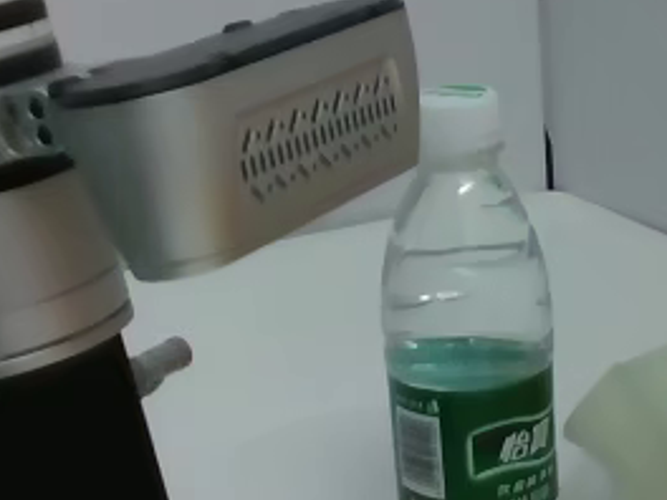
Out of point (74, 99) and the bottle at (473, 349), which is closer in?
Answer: point (74, 99)
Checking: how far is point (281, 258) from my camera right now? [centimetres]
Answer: 95.5 centimetres
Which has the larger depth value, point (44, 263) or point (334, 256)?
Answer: point (334, 256)
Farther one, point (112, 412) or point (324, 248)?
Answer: point (324, 248)
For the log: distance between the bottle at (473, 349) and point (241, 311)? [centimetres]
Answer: 36.8 centimetres
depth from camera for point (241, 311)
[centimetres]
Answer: 86.7 centimetres
